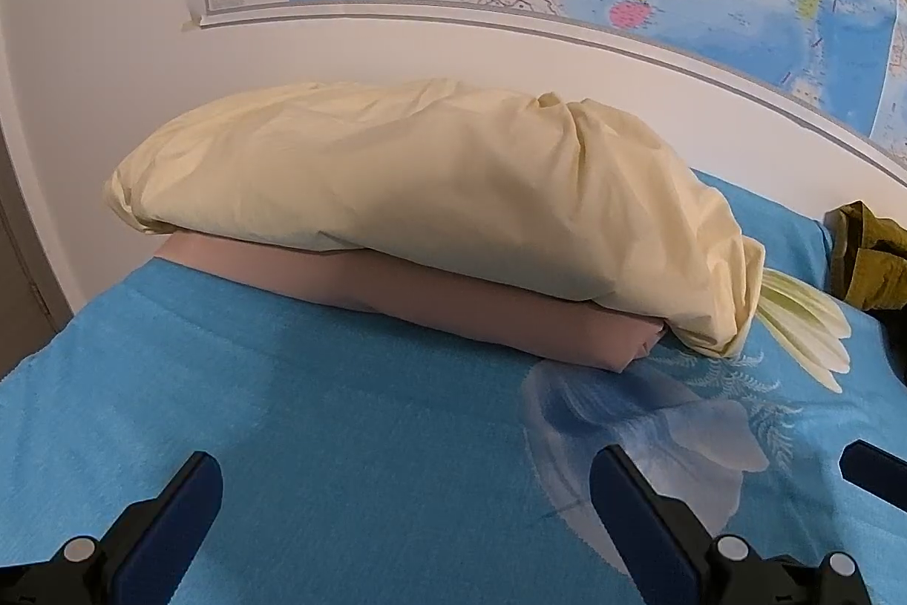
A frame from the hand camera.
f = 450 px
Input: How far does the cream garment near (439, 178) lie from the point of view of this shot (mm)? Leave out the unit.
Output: 236
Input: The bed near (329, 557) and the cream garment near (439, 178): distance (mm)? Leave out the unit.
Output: 192
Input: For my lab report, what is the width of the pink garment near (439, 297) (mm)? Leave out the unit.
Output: 31
